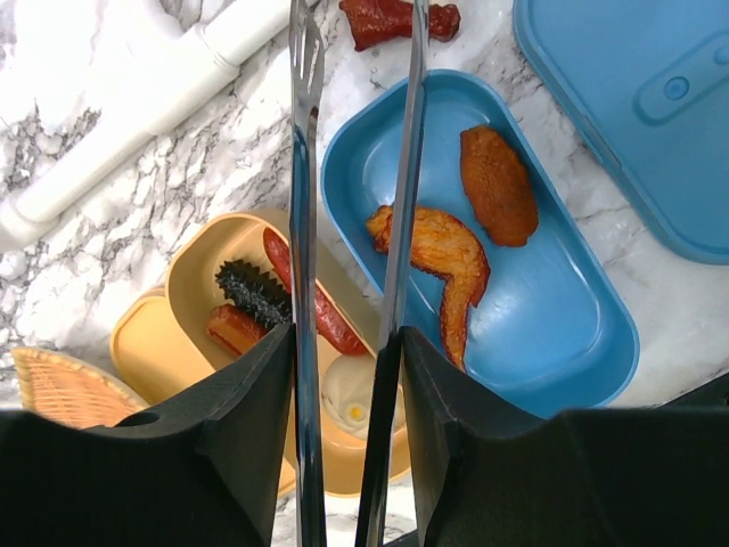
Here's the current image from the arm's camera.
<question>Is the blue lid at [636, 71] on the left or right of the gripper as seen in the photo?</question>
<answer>Right</answer>
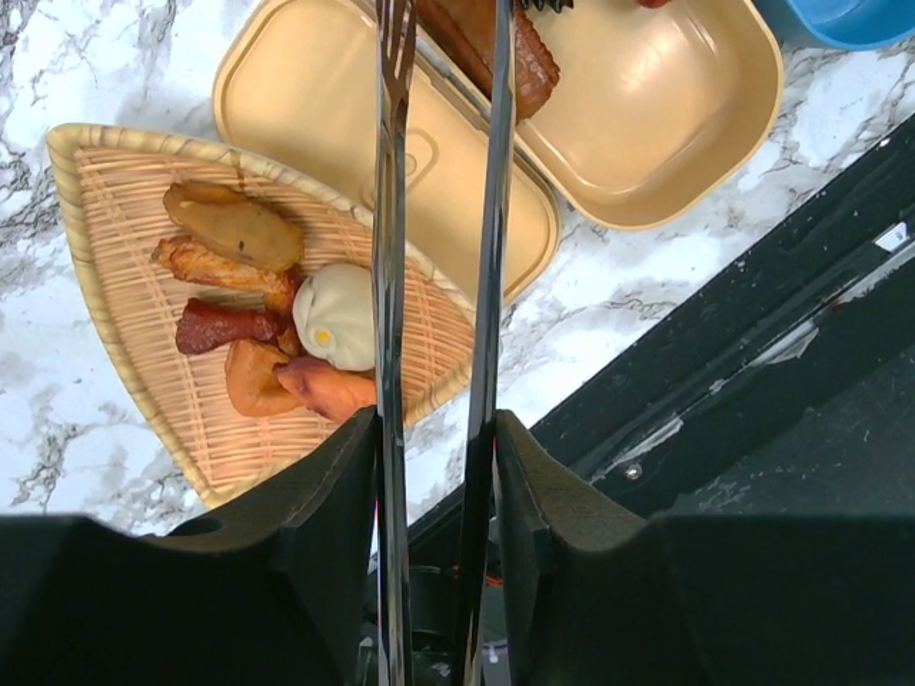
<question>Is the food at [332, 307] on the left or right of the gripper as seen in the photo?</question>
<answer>Left</answer>
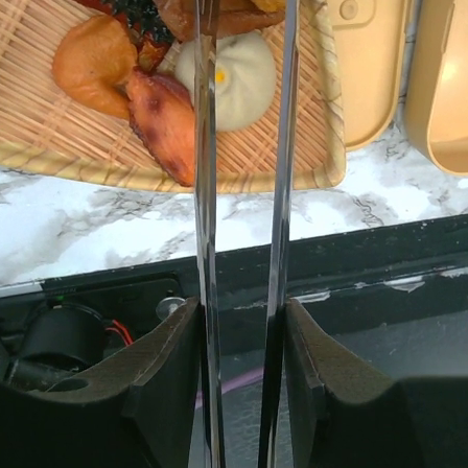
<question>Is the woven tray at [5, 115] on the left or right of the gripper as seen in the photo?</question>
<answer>Left</answer>
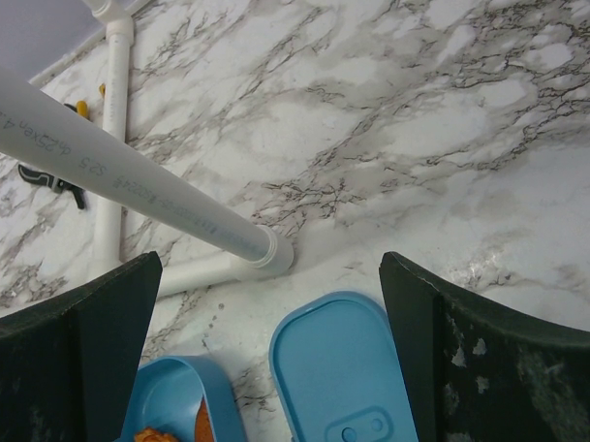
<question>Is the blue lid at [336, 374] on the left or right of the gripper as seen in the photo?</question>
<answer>Right</answer>
